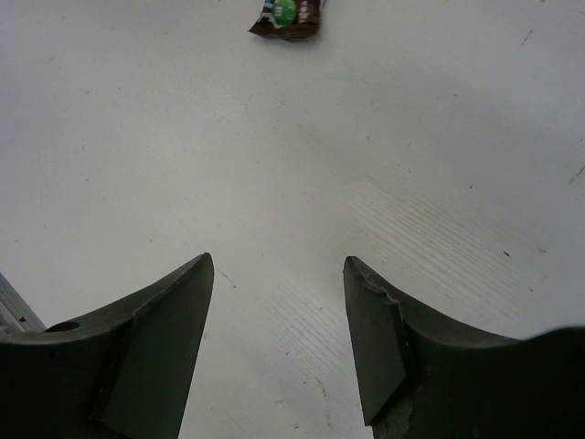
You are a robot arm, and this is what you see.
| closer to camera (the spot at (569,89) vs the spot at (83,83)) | the spot at (569,89) |
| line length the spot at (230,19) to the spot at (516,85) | 241 millimeters |
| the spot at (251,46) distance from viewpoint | 311 millimeters |
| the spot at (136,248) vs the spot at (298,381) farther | the spot at (136,248) |
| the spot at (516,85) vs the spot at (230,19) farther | the spot at (230,19) |
